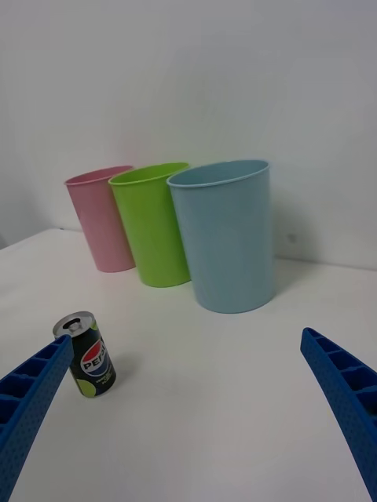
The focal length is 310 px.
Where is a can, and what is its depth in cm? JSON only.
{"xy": [92, 369], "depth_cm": 38.7}
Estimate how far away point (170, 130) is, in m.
0.679
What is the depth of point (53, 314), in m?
0.616
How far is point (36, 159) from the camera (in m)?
1.060
